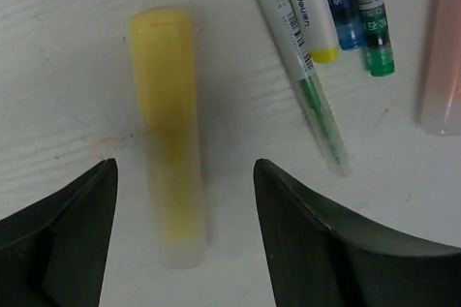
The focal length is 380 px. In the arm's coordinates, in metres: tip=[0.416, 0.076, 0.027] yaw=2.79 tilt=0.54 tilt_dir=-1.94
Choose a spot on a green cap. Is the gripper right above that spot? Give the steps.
Green cap: at (380, 60)
Going straight down, the gripper lands at: (185, 144)
Offset right in the picture ≈ 0.079 m
Offset up in the picture ≈ 0.032 m
Picture right, in the arm's axes = (cos(yaw), sin(yaw)) = (cos(2.79), sin(2.79)) = (-0.939, 0.344)
Picture up, in the arm's axes = (-sin(yaw), cos(yaw)) = (-0.344, -0.939)
Move = offset right × picture right + offset up × picture up = 0.079 × (-0.939, 0.344) + 0.032 × (-0.344, -0.939) = (-0.085, -0.003) m
New position = tip + move = (0.416, 0.076) + (-0.085, -0.003) = (0.331, 0.073) m
Distance to move = √((-0.085)² + (-0.003)²) = 0.085 m
Lined up (within 0.02 m)? 0.085 ≥ 0.02, so no
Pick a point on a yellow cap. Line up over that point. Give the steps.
Yellow cap: at (326, 55)
Going straight down, the gripper lands at: (185, 144)
Offset right in the picture ≈ 0.055 m
Offset up in the picture ≈ 0.035 m
Picture right, in the arm's axes = (cos(yaw), sin(yaw)) = (cos(2.79), sin(2.79)) = (-0.939, 0.344)
Picture up, in the arm's axes = (-sin(yaw), cos(yaw)) = (-0.344, -0.939)
Move = offset right × picture right + offset up × picture up = 0.055 × (-0.939, 0.344) + 0.035 × (-0.344, -0.939) = (-0.064, -0.014) m
New position = tip + move = (0.416, 0.076) + (-0.064, -0.014) = (0.352, 0.062) m
Distance to move = √((-0.064)² + (-0.014)²) = 0.066 m
Already lined up (within 0.02 m)? 0.066 ≥ 0.02, so no
